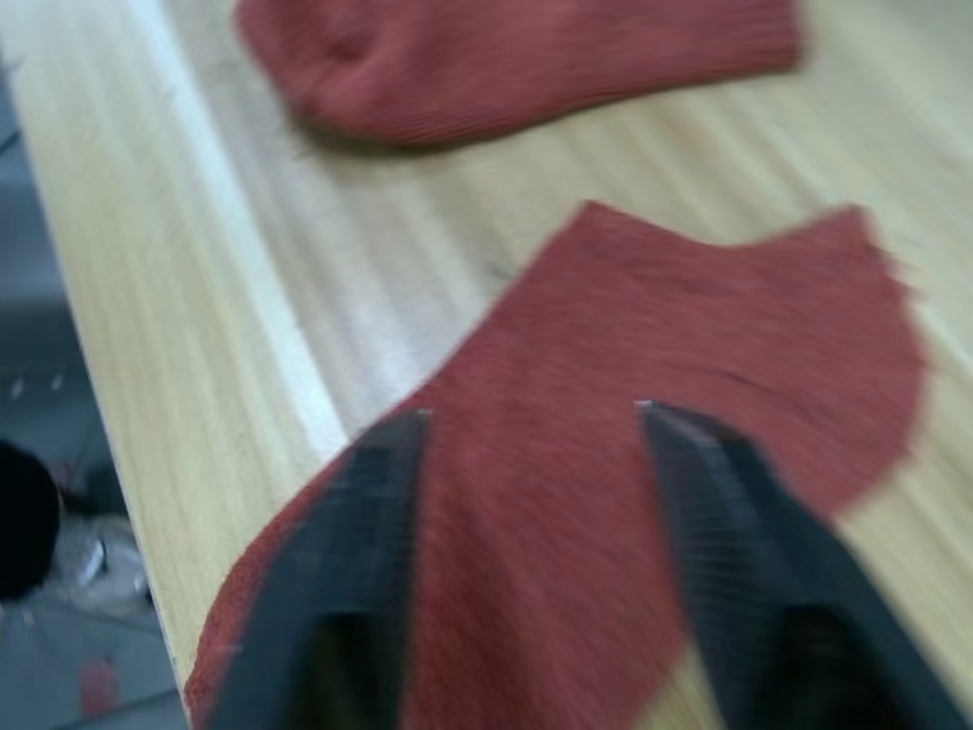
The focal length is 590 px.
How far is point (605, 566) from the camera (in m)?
0.108
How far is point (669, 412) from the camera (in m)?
0.097
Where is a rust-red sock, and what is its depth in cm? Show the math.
Position in the image: (403, 72)
Opposite edges: (268, 71), (774, 71)
Apparent size = 774 - 268 = 506 px
Real size ≈ 14.9 cm
Depth = focal length × real size / apparent size = 590 × 14.9 / 506 = 17.4 cm
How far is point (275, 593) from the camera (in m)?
0.062
